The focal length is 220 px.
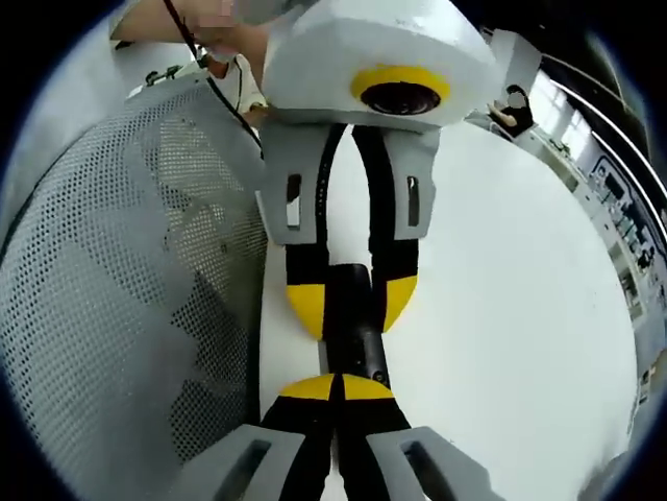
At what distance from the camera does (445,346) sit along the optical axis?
161 mm

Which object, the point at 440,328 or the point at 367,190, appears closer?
the point at 440,328

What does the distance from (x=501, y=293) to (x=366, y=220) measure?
176 millimetres

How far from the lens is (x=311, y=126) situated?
9.0 centimetres

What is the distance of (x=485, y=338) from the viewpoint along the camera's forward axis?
0.166 metres

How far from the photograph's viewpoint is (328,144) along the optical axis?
10.0 centimetres

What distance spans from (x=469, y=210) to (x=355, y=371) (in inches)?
10.11

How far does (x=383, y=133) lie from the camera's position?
9.7 cm

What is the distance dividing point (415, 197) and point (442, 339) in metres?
0.122

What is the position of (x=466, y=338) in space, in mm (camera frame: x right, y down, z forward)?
(119, 66, 165)

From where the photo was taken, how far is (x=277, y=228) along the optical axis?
0.118 meters

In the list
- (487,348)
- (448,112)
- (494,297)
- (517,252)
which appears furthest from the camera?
(517,252)

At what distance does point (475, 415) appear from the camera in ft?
0.416

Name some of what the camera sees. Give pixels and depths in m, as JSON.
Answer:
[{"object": "remote control", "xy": [353, 324], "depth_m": 0.160}]

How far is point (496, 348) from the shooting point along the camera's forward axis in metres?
0.160

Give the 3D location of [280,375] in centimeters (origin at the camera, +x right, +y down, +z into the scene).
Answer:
(-3.9, 8.0, 14.2)

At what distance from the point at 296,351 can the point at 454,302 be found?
0.148 metres

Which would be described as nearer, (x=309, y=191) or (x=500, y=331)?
(x=309, y=191)
